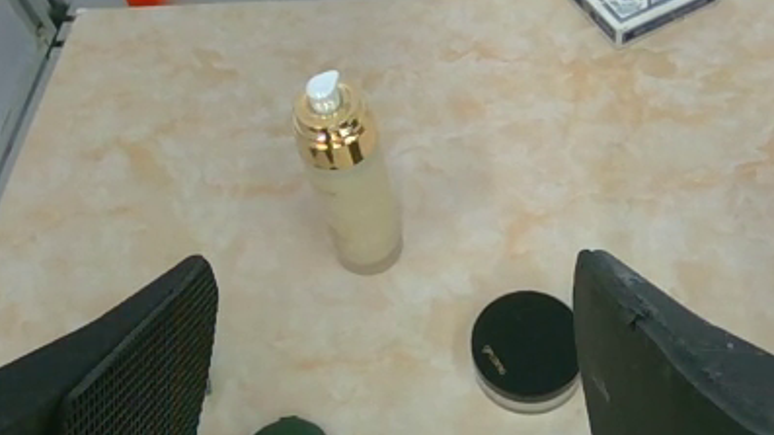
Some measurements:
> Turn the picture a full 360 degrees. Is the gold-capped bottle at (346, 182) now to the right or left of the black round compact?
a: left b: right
a
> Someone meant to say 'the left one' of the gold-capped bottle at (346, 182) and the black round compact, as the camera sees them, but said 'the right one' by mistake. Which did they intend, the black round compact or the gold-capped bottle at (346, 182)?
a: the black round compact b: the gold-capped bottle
b
